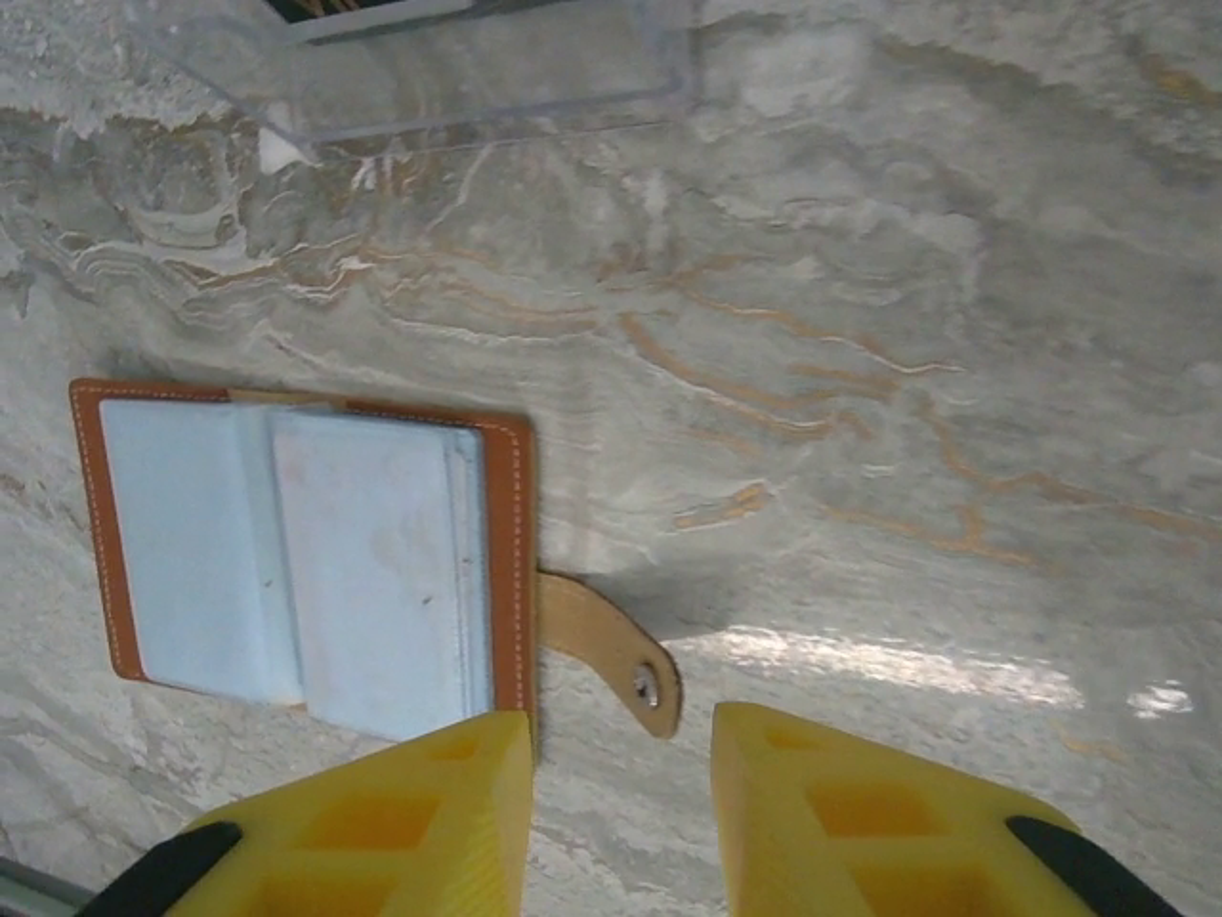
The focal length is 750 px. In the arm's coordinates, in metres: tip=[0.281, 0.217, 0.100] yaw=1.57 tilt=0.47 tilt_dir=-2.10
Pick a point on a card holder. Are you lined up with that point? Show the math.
Card holder: at (325, 553)
Going straight down, the gripper lands at: (772, 540)
Gap right in the image ≈ -0.122 m
Gap up in the image ≈ -0.013 m
Image right, in the arm's axes = (cos(yaw), sin(yaw)) = (cos(1.57), sin(1.57)) = (0.001, 1.000)
Image up, in the arm's axes = (-sin(yaw), cos(yaw)) = (-1.000, 0.001)
Move = gap right × image right + gap up × image up = -0.122 × (0.001, 1.000) + (-0.013) × (-1.000, 0.001) = (0.013, -0.122) m
Goal = tip + move = (0.281, 0.217) + (0.013, -0.122) = (0.294, 0.095) m
Distance to move = √(0.013² + (-0.122)²) = 0.123 m
Lined up (within 0.02 m)? 0.123 ≥ 0.02, so no
